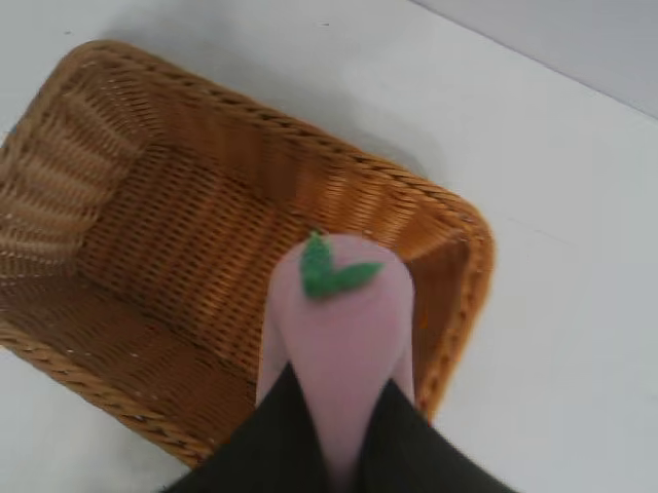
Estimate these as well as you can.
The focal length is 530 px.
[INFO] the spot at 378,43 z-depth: 12.9 in
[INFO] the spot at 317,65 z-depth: 12.7 in
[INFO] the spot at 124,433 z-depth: 11.3 in
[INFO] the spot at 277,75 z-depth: 12.7 in
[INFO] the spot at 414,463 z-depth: 2.8 in
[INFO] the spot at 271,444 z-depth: 3.0 in
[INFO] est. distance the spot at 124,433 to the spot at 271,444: 9.8 in
